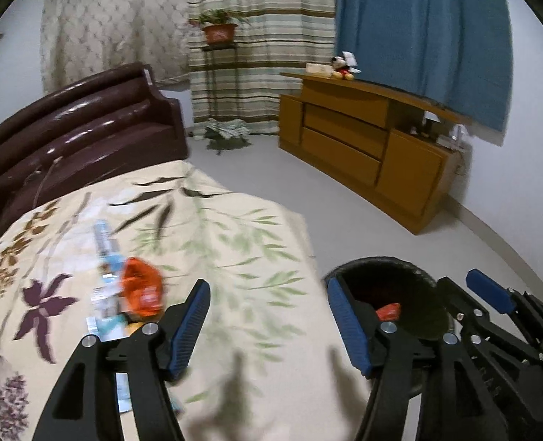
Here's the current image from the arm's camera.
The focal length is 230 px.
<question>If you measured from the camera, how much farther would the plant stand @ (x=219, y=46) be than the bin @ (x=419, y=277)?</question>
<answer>109.1cm</answer>
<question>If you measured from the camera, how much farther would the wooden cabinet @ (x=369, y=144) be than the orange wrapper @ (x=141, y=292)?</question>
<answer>99.7cm</answer>
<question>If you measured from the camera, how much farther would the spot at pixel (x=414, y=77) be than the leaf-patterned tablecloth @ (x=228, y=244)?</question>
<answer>85.4cm</answer>
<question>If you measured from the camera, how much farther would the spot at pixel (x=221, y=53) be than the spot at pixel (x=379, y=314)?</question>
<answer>119.9cm</answer>
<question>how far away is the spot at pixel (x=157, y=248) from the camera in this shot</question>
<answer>23.5cm</answer>
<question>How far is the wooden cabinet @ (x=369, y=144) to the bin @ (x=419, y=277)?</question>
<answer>103.5cm</answer>
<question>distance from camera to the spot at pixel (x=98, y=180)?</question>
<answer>123.2cm</answer>
